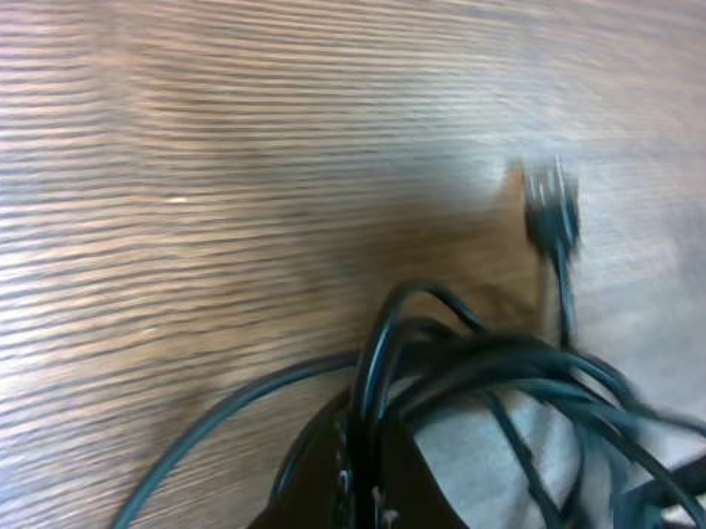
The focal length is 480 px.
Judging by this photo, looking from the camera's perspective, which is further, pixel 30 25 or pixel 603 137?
pixel 603 137

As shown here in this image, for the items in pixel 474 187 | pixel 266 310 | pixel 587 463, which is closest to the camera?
pixel 266 310

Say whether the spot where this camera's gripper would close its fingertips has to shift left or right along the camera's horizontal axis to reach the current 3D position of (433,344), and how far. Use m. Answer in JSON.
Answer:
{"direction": "right", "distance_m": 0.025}

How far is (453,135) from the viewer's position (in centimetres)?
15.3

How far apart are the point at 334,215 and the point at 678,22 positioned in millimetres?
182

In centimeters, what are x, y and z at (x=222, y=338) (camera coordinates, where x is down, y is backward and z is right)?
(2.0, -12.8, -3.5)

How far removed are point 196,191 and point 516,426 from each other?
15.2cm

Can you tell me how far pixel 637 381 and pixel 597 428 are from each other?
1.43 inches

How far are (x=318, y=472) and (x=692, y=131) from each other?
0.239 metres

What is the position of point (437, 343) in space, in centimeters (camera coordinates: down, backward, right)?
(2.7, -16.3, 2.9)

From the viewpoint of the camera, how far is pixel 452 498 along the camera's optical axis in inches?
7.06

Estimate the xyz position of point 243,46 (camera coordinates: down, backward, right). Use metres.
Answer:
(-0.054, -0.119, -0.027)

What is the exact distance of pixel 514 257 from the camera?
0.174m

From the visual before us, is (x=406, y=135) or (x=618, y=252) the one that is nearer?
(x=406, y=135)

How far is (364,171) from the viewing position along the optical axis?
0.459ft

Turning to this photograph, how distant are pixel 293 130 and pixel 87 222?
0.180 feet

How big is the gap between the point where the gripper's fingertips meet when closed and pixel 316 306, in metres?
0.051

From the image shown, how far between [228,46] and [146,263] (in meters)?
0.057

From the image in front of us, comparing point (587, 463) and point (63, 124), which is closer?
point (63, 124)

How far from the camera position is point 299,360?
13.9cm

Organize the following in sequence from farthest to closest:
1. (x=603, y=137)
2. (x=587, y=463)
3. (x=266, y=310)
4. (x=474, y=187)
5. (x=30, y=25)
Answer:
(x=587, y=463)
(x=603, y=137)
(x=474, y=187)
(x=266, y=310)
(x=30, y=25)

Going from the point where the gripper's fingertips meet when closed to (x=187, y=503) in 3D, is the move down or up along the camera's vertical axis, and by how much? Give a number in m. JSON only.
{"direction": "down", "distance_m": 0.031}

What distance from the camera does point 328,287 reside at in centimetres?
14.0

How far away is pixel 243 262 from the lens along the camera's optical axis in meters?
0.127

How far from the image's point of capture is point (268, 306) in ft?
0.434

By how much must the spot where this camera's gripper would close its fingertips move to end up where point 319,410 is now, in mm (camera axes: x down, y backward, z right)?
(10, -50, -12)

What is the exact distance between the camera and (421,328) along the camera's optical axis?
0.519 feet
